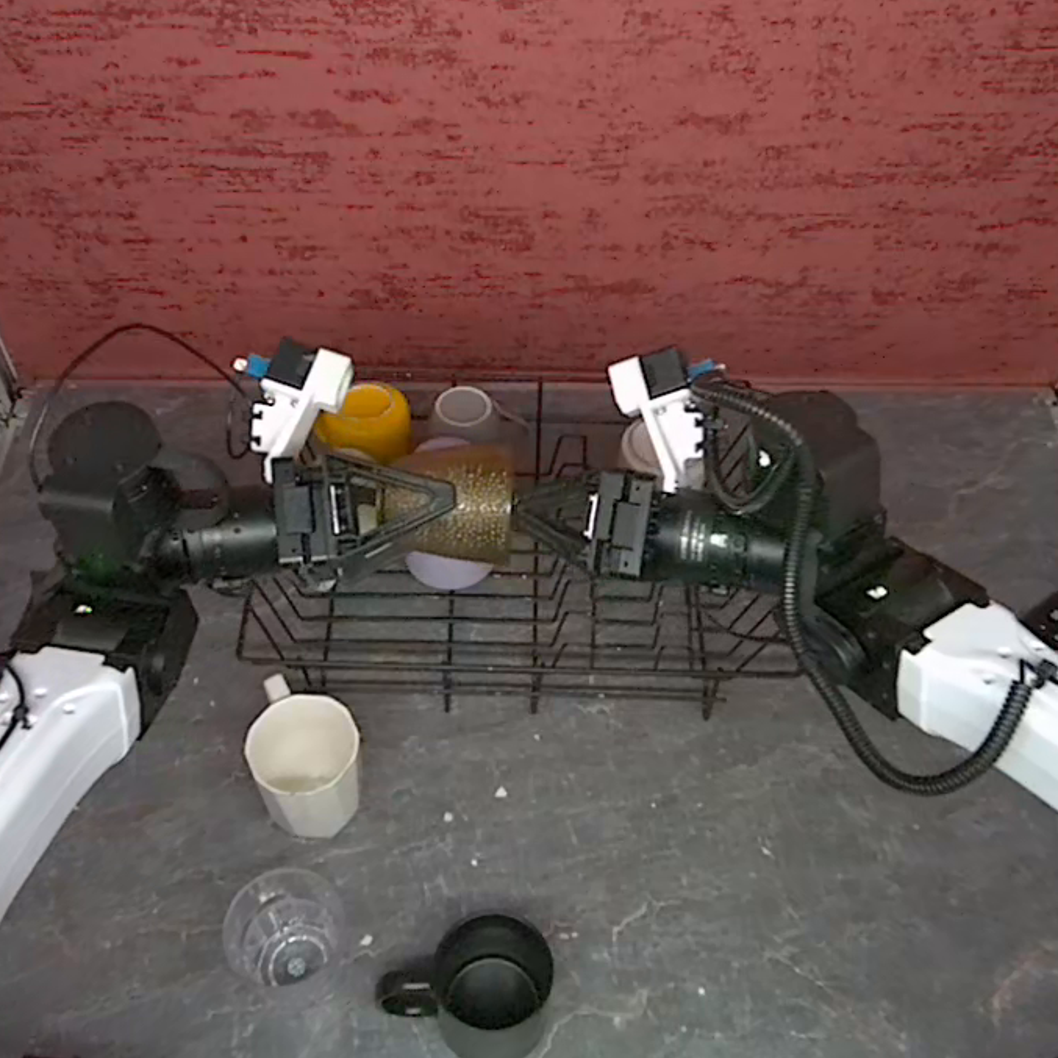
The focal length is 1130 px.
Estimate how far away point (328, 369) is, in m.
0.688
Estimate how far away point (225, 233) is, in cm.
111.6
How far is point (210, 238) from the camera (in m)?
1.120
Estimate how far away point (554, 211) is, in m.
1.091
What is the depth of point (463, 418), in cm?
104.5
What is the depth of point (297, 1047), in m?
0.817
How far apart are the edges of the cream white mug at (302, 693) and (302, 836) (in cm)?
10.7
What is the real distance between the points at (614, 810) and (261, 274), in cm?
63.3
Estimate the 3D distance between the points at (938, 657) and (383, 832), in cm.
50.7
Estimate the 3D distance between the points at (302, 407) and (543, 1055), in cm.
49.6
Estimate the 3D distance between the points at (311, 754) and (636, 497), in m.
0.387
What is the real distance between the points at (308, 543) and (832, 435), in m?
0.292
